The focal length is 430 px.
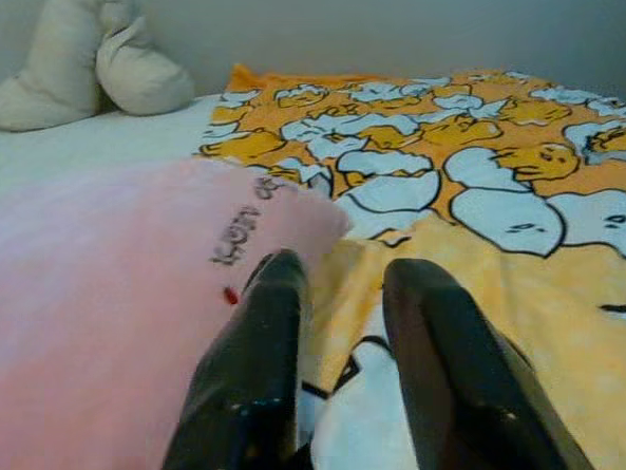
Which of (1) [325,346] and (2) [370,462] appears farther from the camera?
(1) [325,346]

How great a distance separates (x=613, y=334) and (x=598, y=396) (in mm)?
48

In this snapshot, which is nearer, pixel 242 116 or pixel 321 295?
pixel 321 295

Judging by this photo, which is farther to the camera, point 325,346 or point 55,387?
point 325,346

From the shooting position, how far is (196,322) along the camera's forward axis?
209 millimetres

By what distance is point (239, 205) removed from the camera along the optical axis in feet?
0.918

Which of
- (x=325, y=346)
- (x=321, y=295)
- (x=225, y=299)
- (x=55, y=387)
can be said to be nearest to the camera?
(x=55, y=387)

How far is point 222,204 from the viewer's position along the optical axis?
0.908 ft

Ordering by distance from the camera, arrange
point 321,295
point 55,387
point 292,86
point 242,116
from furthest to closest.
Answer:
point 292,86 → point 242,116 → point 321,295 → point 55,387

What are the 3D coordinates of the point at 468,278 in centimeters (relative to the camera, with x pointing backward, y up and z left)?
(-28.9, -3.0, -10.5)

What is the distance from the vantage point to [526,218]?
430mm

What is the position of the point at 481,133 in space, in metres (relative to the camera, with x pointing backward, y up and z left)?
(-0.674, 0.160, -0.268)

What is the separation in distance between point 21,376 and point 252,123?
0.733 m

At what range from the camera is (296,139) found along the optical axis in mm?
735

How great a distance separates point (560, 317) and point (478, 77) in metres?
0.936

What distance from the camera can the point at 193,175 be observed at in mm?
297

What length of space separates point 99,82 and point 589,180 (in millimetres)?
1045

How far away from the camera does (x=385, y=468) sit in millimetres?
199

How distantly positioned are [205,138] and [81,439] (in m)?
0.688

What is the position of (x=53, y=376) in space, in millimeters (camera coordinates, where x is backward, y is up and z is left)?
(-174, -58, 106)

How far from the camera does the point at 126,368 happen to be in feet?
0.603

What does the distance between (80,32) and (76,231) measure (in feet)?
3.108

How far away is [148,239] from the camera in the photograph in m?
0.241
